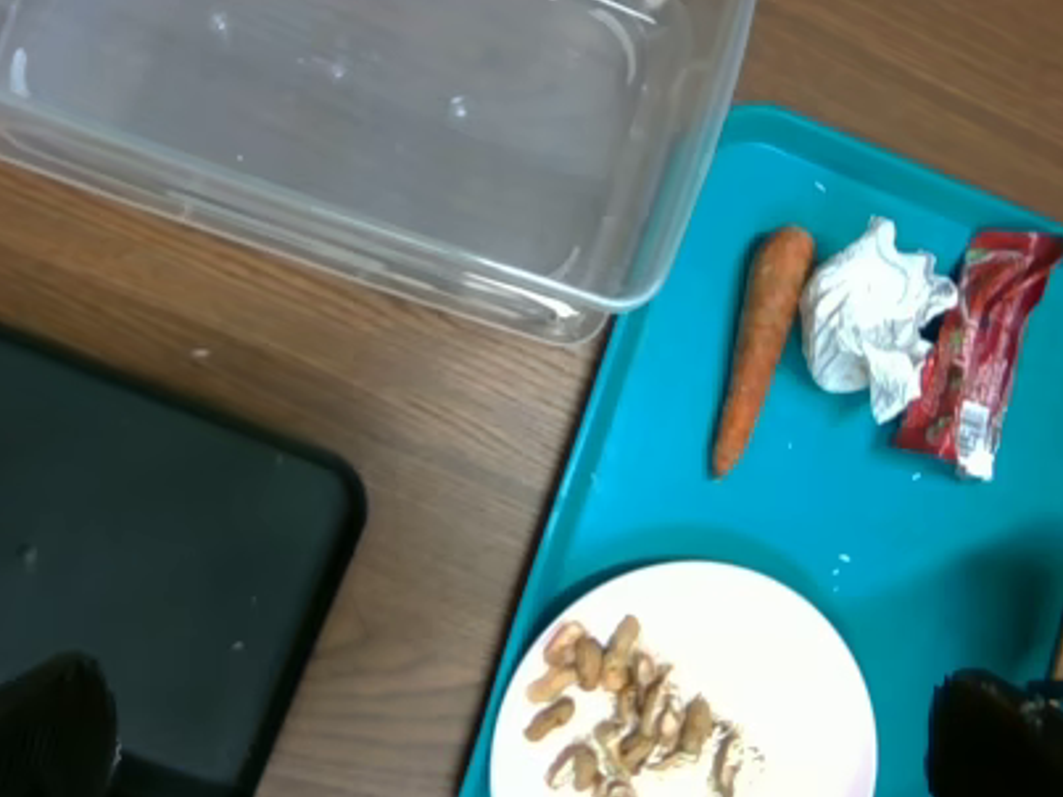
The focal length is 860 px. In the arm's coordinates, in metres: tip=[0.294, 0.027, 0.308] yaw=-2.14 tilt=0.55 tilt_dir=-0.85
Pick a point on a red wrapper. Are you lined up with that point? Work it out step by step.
Red wrapper: pixel (953, 420)
Spot straight below the gripper: (408, 513)
Offset right in the image ≈ 0.263 m
Offset up in the image ≈ 0.047 m
Image right, in the arm's axes = (cos(yaw), sin(yaw)) = (cos(-2.14), sin(-2.14)) = (-0.539, -0.842)
Image up, in the arm's axes = (-sin(yaw), cos(yaw)) = (0.842, -0.539)
Move = offset right · image right + offset up · image up = 0.263 · (-0.539, -0.842) + 0.047 · (0.842, -0.539) = (-0.102, -0.247) m
Target = tip + move = (0.294, 0.027) + (-0.102, -0.247) = (0.192, -0.220) m
Distance to move = √((-0.102)² + (-0.247)²) = 0.267 m
Lined up (within 0.02 m)? 0.267 ≥ 0.02, so no
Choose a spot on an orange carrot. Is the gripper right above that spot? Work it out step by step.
Orange carrot: pixel (782, 262)
Spot straight below the gripper: (408, 513)
Offset right in the image ≈ 0.173 m
Offset up in the image ≈ 0.121 m
Image right, in the arm's axes = (cos(yaw), sin(yaw)) = (cos(-2.14), sin(-2.14)) = (-0.539, -0.842)
Image up, in the arm's axes = (-sin(yaw), cos(yaw)) = (0.842, -0.539)
Move = offset right · image right + offset up · image up = 0.173 · (-0.539, -0.842) + 0.121 · (0.842, -0.539) = (0.009, -0.211) m
Target = tip + move = (0.294, 0.027) + (0.009, -0.211) = (0.303, -0.184) m
Distance to move = √(0.009² + (-0.211)²) = 0.211 m
Lined up (within 0.02 m)? 0.211 ≥ 0.02, so no
